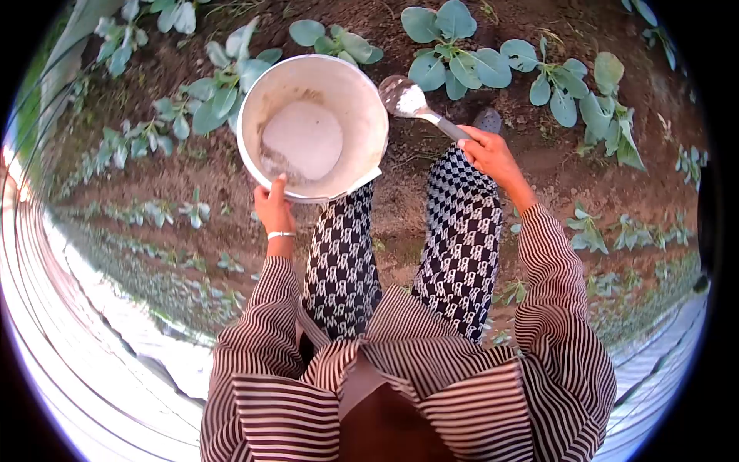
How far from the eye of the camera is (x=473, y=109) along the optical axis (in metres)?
0.725

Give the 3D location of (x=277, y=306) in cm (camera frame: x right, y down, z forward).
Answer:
(-13.1, 14.4, 36.1)

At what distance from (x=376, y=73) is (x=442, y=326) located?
0.740 meters

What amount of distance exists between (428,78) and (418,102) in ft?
0.806

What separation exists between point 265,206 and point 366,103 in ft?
1.055

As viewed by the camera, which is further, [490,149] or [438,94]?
[438,94]

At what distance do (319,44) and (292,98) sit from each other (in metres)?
0.175

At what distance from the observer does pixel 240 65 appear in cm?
55.1

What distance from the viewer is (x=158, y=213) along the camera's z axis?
1112mm

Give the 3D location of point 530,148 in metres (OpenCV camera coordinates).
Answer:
(0.733, -0.299, 0.760)

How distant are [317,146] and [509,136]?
0.737 meters

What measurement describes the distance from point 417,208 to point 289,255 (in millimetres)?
723

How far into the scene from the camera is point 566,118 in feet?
1.584

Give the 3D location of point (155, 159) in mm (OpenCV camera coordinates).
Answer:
(-1272, -380, 1052)

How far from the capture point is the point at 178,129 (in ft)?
2.485

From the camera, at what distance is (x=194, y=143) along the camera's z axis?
3.134 ft

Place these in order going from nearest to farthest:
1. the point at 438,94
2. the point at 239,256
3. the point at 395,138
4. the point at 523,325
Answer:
the point at 523,325
the point at 438,94
the point at 395,138
the point at 239,256

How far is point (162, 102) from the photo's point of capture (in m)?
0.637

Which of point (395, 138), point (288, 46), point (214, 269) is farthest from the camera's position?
point (214, 269)

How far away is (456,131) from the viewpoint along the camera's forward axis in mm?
363

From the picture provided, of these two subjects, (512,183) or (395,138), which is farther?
(395,138)

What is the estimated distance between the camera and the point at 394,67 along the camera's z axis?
63.6cm

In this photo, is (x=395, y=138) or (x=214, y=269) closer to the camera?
(x=395, y=138)
